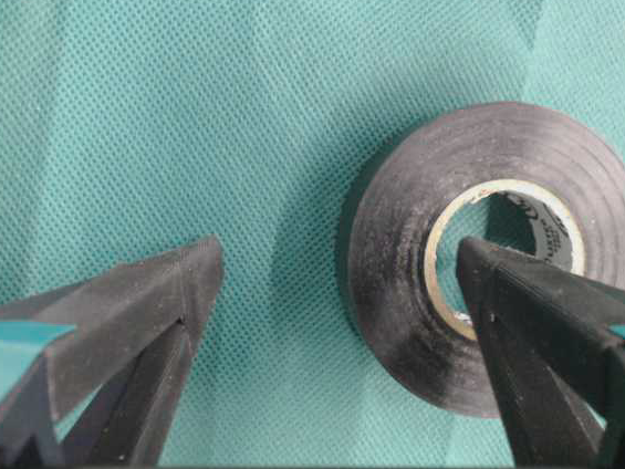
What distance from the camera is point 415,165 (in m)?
0.151

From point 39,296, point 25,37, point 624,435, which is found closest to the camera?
point 624,435

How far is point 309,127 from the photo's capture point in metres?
0.164

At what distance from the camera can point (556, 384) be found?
0.099 m

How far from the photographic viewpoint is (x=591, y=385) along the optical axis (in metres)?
0.090

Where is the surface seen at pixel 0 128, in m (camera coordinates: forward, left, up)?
(0.154, 0.069, 0.023)

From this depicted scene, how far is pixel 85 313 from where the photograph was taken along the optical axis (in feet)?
0.359

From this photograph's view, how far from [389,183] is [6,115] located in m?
0.085

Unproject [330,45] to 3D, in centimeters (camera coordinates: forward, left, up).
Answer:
(16.3, -0.4, 4.4)

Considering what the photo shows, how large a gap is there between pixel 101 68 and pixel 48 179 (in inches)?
1.09

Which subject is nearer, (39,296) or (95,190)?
(39,296)

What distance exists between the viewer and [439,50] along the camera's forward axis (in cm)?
16.7

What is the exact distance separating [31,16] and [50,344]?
92 millimetres

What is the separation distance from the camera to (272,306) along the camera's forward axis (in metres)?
0.168

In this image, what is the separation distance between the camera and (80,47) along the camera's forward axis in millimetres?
155

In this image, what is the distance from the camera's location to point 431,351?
0.513ft

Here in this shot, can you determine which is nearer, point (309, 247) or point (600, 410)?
point (600, 410)

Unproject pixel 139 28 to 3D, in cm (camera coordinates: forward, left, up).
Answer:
(15.6, 3.8, 4.6)

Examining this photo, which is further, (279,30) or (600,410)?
(279,30)

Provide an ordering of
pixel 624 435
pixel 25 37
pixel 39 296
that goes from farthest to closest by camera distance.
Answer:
pixel 25 37 > pixel 39 296 > pixel 624 435

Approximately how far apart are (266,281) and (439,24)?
73mm

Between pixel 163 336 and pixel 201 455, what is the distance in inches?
1.73
